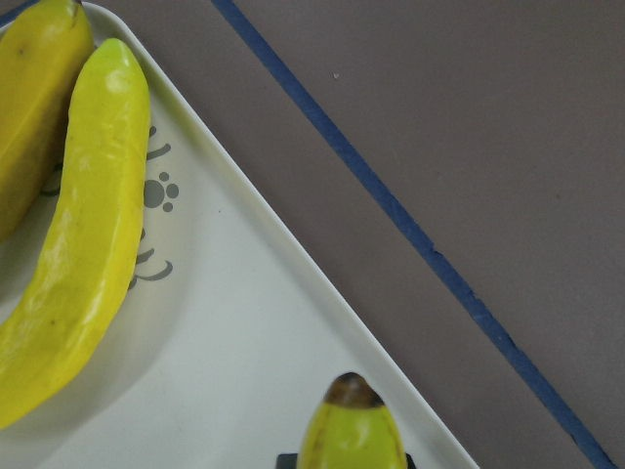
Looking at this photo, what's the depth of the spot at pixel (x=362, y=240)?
9.2in.
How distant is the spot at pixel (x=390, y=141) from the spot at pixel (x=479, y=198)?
2.2in.
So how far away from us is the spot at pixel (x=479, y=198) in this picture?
9.6in.
